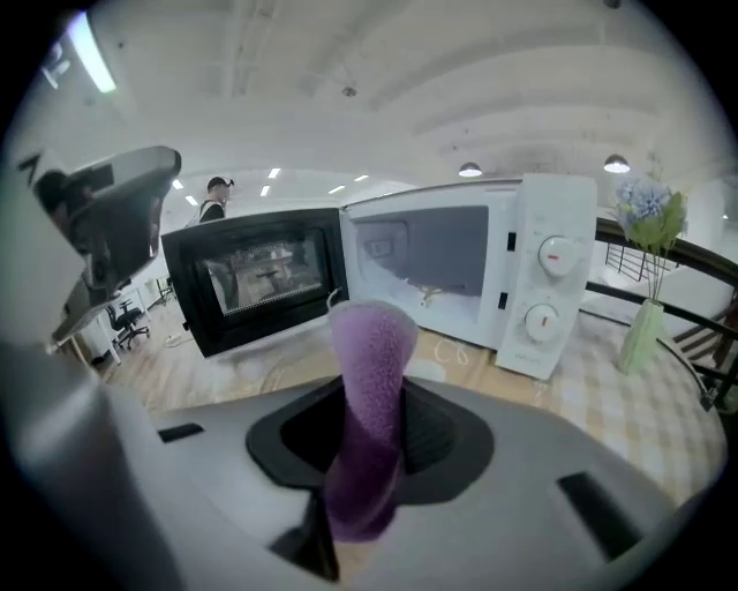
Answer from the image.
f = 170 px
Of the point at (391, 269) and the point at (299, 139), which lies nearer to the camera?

The point at (391, 269)

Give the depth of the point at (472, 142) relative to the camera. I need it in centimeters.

272.0 centimetres

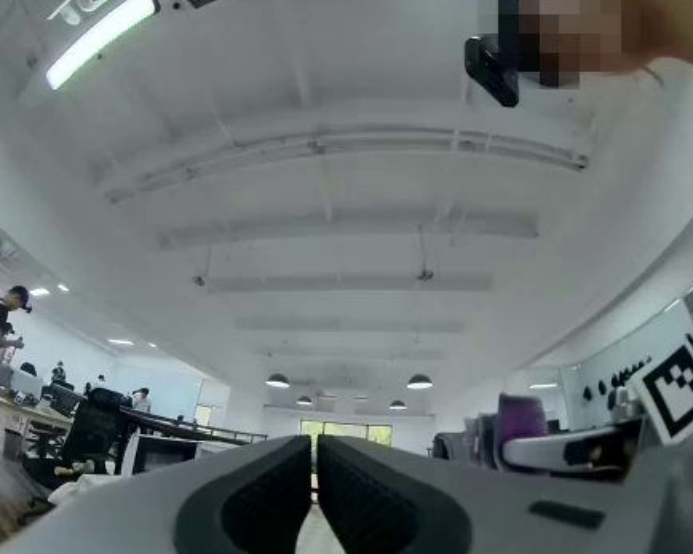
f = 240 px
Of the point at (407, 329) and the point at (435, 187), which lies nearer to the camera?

The point at (435, 187)

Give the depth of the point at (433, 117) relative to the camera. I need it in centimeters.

180.3 centimetres

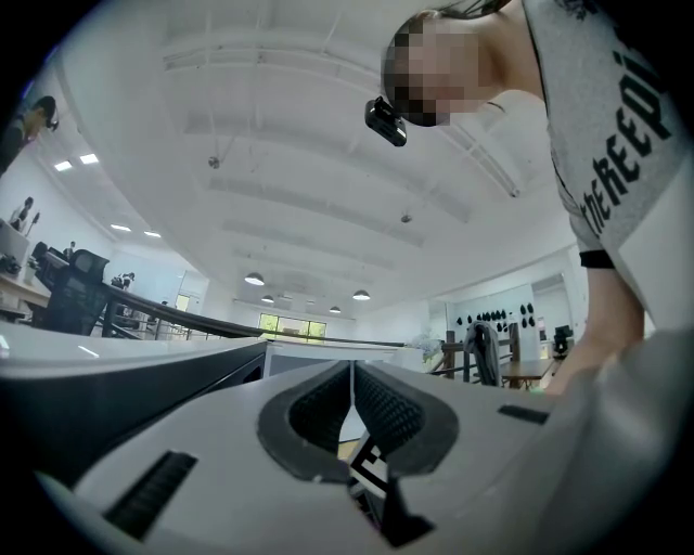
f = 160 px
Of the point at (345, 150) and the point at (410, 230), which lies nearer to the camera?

The point at (345, 150)

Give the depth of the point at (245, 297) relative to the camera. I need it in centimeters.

523.4 centimetres

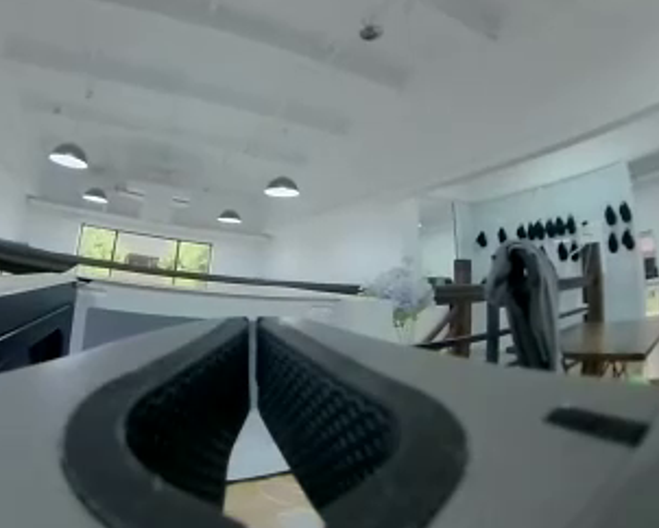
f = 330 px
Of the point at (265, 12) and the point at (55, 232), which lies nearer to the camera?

The point at (265, 12)

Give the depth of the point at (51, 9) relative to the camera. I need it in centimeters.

164.8 centimetres

